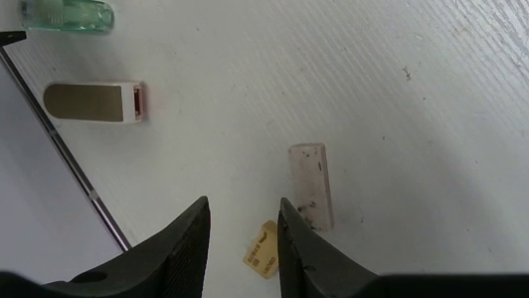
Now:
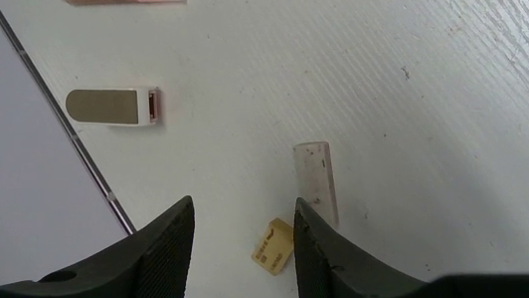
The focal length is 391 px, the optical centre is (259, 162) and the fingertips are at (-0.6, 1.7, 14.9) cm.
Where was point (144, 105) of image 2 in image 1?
[129, 101]
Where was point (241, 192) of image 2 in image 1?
[232, 194]
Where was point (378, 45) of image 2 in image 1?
[379, 44]
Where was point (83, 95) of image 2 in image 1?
[62, 90]
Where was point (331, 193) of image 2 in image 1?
[327, 197]
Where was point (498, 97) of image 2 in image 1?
[502, 101]
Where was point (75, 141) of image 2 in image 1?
[54, 137]
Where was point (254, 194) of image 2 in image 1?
[246, 196]
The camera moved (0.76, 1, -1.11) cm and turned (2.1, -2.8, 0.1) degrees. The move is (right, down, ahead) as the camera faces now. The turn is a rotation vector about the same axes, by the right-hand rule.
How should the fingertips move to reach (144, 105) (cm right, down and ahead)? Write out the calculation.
Same point in image 1: (129, 101)
Lens distortion: small
Corrected for the turn = (129, 101) rotated by (-2.1, 2.8, -0.1) degrees = (150, 117)
Disparity in y = 117 - 105 = 12 px
Pixels from centre = 117 - 162 = -45 px
Depth = (focal length · move down - pixels from centre · move ahead) / disparity = (391 · 1 - (-45) · (-1.11)) / 12 = (391 - 49.95) / 12 = 341.05 / 12 = 28.4 cm
Right of the camera = (x - centre x) · depth / focal length = (144 - 259) · 28.4 / 391 = -8.4 cm
Down from the camera = (y - centre y) · depth / focal length = (105 - 162) · 28.4 / 391 = -4.1 cm
From the fingertips = (right, down, depth) - fingertips = (-8.4, -4.1, 28.4) - (-0.6, 1.7, 14.9) = (-7.8, -5.8, 13.5) cm
If I closed now, would that point be between the fingertips? no
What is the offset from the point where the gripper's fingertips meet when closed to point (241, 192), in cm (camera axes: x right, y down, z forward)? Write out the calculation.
Same point in image 1: (232, 194)
Lens distortion: small
Corrected for the turn = (232, 194) rotated by (-2.1, 2.8, -0.1) degrees = (251, 208)
Disparity in y = 208 - 192 = 16 px
Pixels from centre = 208 - 162 = 46 px
Depth = (focal length · move down - pixels from centre · move ahead) / disparity = (391 · 1 - 46 · (-1.11)) / 16 = (391 - (-51.06)) / 16 = 442.06 / 16 = 27.6 cm
Right of the camera = (x - centre x) · depth / focal length = (241 - 259) · 27.6 / 391 = -1.3 cm
Down from the camera = (y - centre y) · depth / focal length = (192 - 162) · 27.6 / 391 = 2.1 cm
From the fingertips = (right, down, depth) - fingertips = (-1.3, 2.1, 27.6) - (-0.6, 1.7, 14.9) = (-0.7, 0.4, 12.7) cm
If I closed now, would that point be between the fingertips? no
